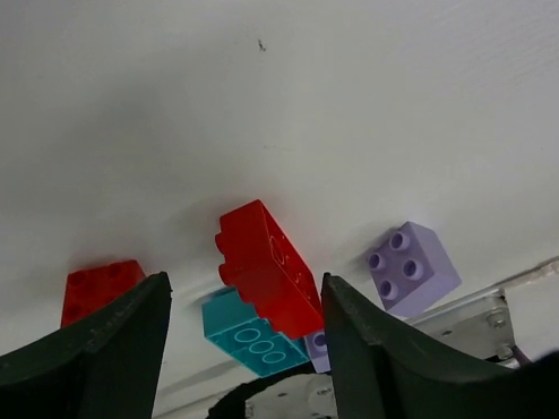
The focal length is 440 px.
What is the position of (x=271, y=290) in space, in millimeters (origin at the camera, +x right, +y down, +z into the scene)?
(-4, 33, 178)

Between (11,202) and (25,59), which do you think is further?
(11,202)

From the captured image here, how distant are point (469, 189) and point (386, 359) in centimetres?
14.6

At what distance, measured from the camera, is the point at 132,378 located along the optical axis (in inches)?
4.07

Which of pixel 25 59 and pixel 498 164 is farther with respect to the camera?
pixel 498 164

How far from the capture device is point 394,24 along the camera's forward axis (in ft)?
0.453

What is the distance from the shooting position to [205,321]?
0.696ft

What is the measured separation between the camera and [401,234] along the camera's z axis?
0.208 m

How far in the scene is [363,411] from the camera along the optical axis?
0.286 ft

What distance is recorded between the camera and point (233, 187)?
174 mm

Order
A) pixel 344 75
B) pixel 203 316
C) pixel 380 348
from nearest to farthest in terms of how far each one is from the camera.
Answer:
pixel 380 348
pixel 344 75
pixel 203 316

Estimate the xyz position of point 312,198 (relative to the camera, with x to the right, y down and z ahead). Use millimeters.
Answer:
(14, -4, 187)

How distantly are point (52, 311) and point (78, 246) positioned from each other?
52 mm

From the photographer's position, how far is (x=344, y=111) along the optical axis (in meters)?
0.158

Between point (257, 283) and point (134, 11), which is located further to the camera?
point (257, 283)

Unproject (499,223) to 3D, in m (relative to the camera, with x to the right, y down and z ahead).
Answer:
(0.110, 0.007, 0.225)

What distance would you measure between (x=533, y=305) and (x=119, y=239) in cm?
25.6

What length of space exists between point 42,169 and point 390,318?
0.124 meters

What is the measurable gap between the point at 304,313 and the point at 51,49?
0.450 feet

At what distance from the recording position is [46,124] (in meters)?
0.138

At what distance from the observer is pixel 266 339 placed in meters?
0.221

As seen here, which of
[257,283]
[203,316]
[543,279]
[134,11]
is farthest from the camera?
[543,279]

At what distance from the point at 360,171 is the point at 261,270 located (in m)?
0.056
